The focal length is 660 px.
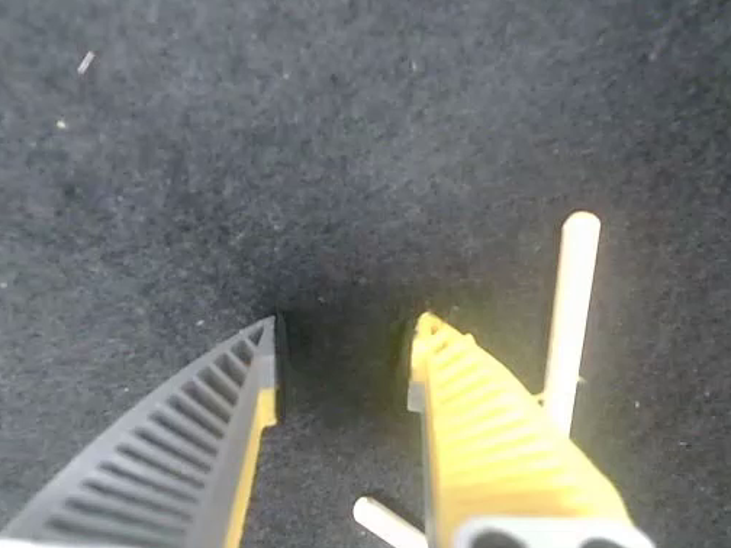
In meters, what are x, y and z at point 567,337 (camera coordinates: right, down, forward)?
(0.034, 0.011, 0.113)

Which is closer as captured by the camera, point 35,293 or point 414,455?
point 35,293

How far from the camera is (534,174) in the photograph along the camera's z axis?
9.8 cm

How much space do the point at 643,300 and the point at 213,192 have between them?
72 mm

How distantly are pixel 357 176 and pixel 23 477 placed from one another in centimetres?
9.1

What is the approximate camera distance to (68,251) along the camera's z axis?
103mm

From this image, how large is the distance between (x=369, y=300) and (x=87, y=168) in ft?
0.157

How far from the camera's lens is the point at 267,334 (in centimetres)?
10.5

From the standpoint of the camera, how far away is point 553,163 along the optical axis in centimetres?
9.7

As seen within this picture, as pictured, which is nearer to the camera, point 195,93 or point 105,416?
point 195,93

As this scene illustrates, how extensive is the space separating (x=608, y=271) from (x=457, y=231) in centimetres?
2.6

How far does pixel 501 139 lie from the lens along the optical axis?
95mm

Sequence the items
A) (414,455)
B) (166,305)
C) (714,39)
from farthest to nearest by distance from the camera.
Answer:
(414,455) → (166,305) → (714,39)

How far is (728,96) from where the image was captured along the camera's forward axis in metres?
0.092

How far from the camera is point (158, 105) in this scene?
0.091 meters

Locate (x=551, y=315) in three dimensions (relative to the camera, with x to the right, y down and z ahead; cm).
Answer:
(3.1, 0.7, 11.2)

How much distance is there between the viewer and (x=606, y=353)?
11.6cm

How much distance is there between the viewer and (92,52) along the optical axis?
0.286 feet

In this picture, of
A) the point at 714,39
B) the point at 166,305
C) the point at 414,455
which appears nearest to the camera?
the point at 714,39

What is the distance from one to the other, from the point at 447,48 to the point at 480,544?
62 mm

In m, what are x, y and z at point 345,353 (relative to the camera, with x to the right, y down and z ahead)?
(-0.003, 0.014, 0.115)

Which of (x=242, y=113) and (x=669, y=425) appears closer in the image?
(x=242, y=113)
